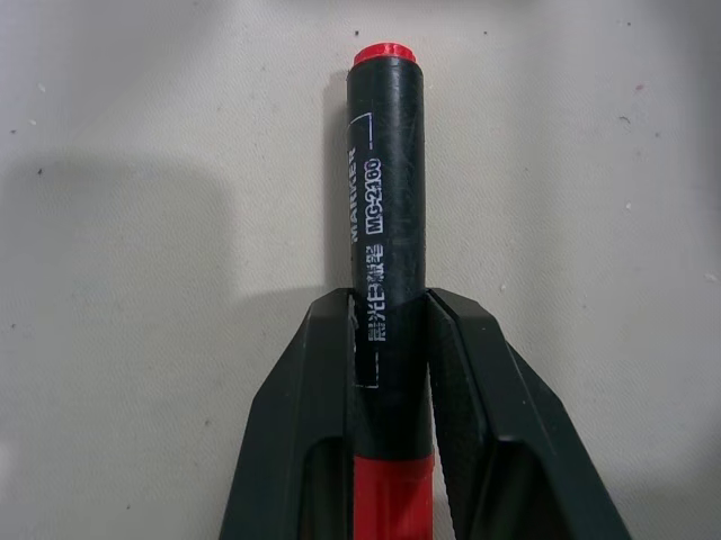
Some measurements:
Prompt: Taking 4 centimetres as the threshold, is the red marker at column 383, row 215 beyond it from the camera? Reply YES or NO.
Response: YES.

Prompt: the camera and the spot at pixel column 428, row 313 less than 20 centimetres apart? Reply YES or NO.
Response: YES.

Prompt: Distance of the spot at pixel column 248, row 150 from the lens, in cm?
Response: 11.3

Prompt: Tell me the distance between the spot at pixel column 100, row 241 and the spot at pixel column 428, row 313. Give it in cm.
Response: 8.2

